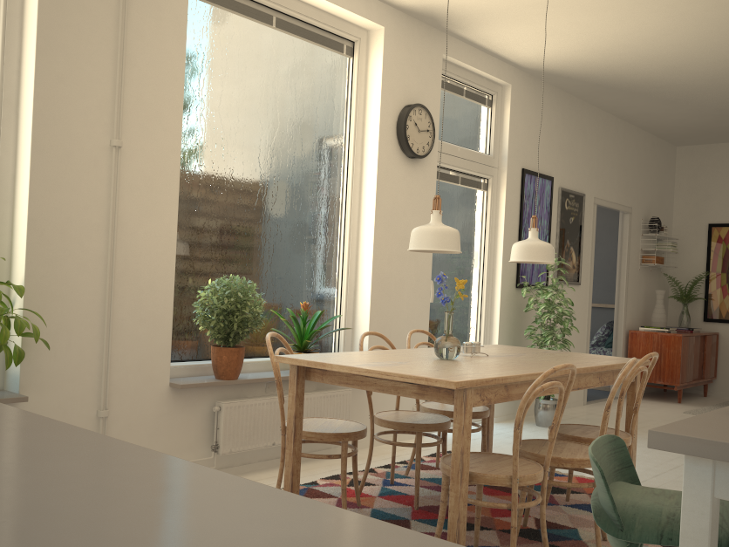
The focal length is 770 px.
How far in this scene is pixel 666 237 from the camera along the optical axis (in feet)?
28.7

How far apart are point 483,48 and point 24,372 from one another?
13.5 feet

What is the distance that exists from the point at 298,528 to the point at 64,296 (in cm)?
324

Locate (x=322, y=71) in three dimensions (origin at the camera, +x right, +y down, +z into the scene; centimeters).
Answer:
(-27, -127, 488)

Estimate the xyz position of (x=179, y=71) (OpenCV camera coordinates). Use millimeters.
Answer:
(-922, -1006, 3839)

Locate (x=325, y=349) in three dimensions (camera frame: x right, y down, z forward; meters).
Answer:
(-0.25, 0.49, 4.98)

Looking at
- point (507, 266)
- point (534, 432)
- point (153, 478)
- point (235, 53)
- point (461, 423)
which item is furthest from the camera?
point (507, 266)

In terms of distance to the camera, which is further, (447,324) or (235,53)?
(235,53)

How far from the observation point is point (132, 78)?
364cm

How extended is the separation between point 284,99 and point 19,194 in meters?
1.81

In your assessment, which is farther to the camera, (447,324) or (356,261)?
(356,261)

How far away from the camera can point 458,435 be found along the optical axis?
106 inches

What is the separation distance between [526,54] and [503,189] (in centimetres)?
106

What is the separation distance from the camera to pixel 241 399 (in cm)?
415

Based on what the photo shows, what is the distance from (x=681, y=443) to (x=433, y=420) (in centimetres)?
264

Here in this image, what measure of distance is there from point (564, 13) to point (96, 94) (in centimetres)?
312

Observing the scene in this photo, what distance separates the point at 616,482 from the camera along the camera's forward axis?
1770 millimetres

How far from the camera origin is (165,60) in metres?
3.77

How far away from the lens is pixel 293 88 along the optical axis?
4.69m

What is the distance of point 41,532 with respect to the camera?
15.8 inches

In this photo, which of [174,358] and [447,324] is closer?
[447,324]

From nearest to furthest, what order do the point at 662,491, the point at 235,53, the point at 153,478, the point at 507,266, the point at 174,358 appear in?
the point at 153,478 < the point at 662,491 < the point at 174,358 < the point at 235,53 < the point at 507,266

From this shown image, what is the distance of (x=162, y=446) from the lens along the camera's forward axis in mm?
3823
